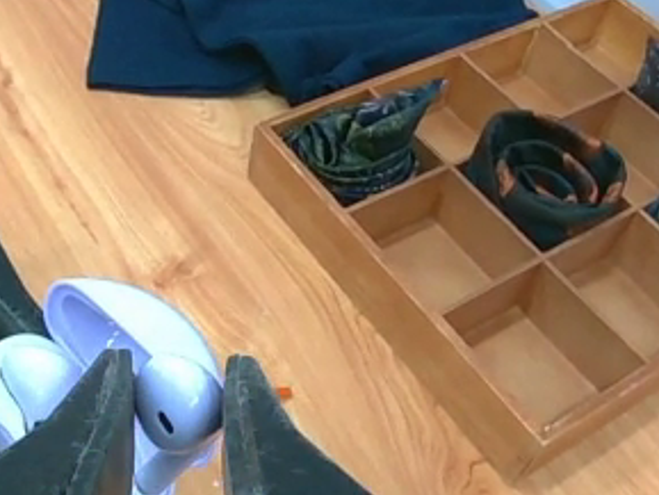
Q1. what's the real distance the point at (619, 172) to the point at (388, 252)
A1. 14.5 cm

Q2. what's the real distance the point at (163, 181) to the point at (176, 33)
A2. 14.9 cm

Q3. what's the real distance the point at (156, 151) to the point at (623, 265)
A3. 31.6 cm

